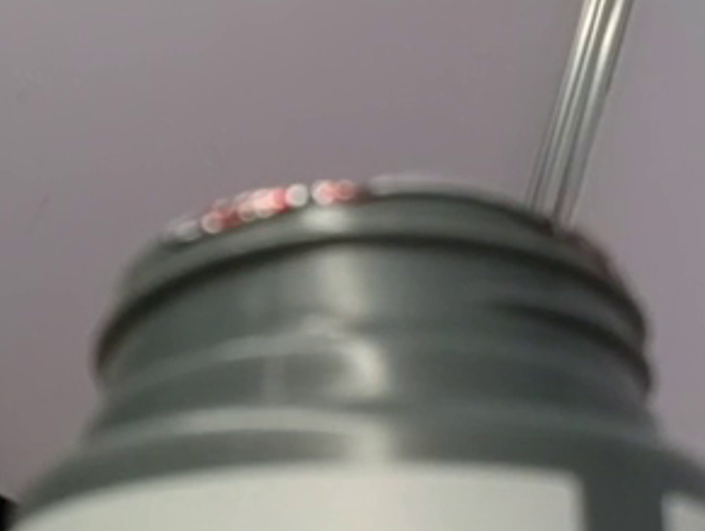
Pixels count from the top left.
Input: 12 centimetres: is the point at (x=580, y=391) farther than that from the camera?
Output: nope
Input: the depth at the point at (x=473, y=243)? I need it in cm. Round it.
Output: about 7 centimetres
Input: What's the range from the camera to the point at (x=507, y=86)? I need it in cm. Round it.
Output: about 101 centimetres
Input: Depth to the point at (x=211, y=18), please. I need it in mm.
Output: about 866 millimetres
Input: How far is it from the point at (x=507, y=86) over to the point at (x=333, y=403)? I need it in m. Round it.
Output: about 0.96 metres
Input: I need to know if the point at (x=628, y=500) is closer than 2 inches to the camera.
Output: nope
